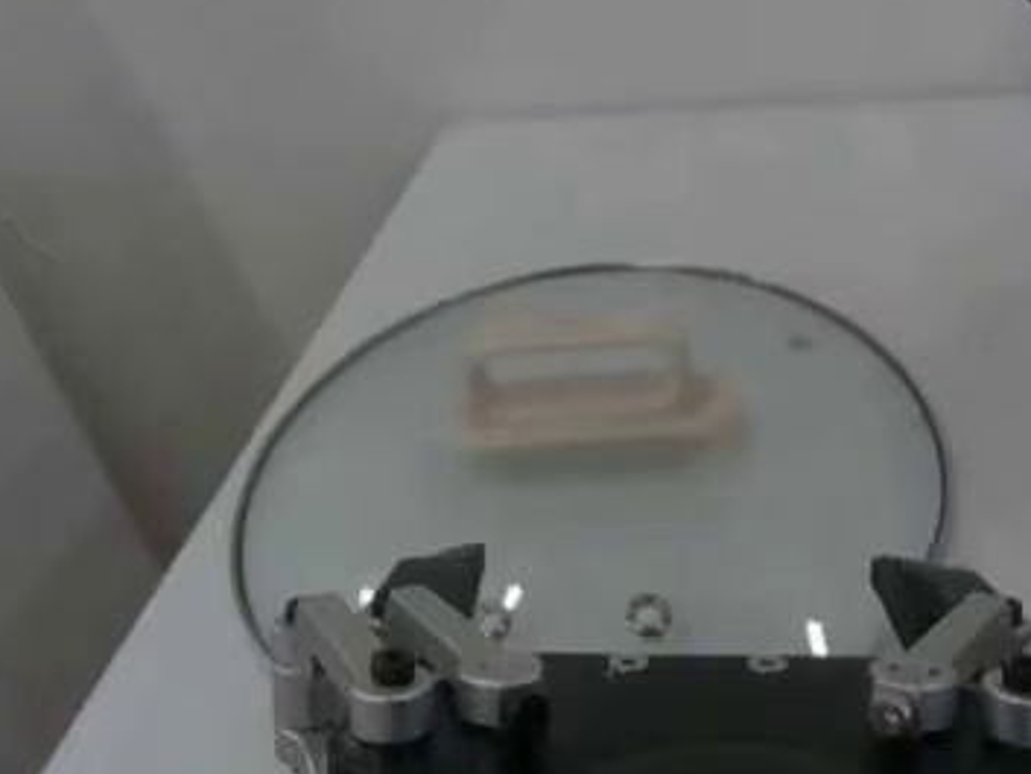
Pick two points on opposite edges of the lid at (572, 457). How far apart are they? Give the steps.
True size ≈ 27.9 cm
Endpoints: (263, 450), (944, 467)
Size in the image = √((944 − 263)² + (467 − 450)²) = 681 px
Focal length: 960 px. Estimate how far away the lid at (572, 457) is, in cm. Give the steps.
Distance from the camera = focal length × true size / size in the image = 960 × 27.9 / 681 = 39.3 cm
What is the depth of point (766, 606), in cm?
32.2
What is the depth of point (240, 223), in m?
0.749
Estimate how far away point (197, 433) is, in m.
0.906
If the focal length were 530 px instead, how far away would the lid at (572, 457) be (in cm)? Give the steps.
Distance from the camera = focal length × true size / size in the image = 530 × 27.9 / 681 = 21.7 cm
